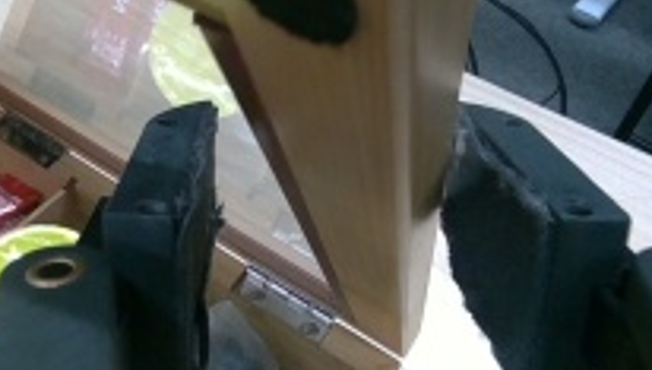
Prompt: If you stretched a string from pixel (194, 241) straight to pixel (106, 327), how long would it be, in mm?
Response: 20 mm

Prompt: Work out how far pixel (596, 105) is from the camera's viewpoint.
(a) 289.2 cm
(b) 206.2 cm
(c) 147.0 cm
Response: c

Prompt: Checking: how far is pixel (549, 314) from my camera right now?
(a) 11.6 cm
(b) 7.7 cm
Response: b

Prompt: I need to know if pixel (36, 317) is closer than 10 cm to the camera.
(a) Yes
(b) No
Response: a

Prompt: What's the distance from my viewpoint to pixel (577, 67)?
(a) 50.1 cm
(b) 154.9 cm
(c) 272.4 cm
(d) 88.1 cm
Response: b

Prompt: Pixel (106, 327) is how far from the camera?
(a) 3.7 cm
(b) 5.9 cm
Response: b

